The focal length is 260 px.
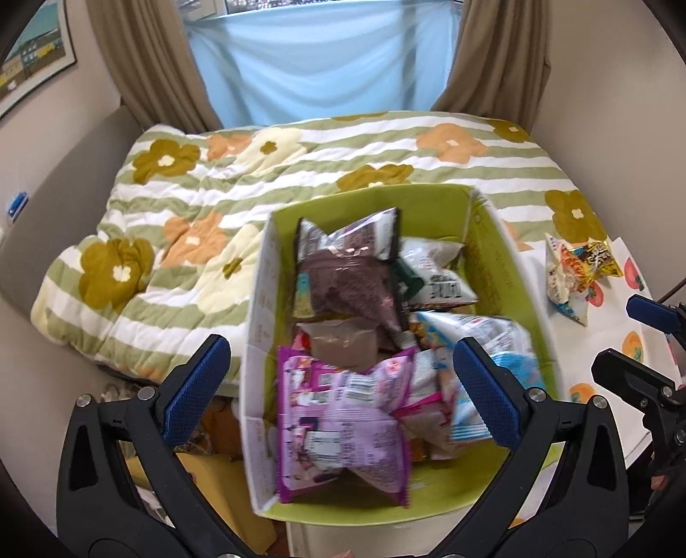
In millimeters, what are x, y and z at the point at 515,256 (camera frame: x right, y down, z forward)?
(183, -8, 235)

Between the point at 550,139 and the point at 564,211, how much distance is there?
2.218 feet

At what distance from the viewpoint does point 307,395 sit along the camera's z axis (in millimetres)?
191

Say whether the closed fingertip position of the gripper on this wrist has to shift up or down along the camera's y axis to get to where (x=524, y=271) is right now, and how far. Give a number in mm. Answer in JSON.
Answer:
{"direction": "up", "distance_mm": 27}

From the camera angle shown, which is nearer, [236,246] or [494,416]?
[494,416]

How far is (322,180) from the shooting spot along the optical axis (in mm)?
859

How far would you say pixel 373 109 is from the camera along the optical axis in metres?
1.34

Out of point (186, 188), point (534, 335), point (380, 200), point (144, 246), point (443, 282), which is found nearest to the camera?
point (534, 335)

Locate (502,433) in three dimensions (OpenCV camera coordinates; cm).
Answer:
(5.5, 5.8, 6.4)

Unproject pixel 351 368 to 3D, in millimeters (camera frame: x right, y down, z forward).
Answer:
(10, 110, 266)

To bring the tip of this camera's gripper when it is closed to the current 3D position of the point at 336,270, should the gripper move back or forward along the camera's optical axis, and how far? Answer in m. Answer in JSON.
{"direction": "forward", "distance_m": 0.113}

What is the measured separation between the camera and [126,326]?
56.1 cm

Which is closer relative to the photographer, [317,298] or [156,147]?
[317,298]

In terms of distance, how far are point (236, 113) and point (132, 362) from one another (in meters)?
1.40

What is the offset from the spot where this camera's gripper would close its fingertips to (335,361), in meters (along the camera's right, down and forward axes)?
(-0.007, 0.069, 0.138)

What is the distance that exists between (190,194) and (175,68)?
2.620 ft

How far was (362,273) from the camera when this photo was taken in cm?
24.1

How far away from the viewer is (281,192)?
844 millimetres

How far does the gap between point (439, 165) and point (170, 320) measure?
990mm

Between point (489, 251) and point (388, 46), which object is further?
point (388, 46)

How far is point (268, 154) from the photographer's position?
944mm

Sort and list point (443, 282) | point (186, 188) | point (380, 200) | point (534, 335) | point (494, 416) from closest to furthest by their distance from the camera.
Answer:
point (494, 416) < point (534, 335) < point (443, 282) < point (380, 200) < point (186, 188)

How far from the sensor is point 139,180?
0.79 metres

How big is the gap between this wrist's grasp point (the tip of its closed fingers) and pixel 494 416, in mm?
83

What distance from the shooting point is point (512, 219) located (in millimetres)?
694

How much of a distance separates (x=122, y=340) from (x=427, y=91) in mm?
1801

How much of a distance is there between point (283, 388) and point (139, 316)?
647mm
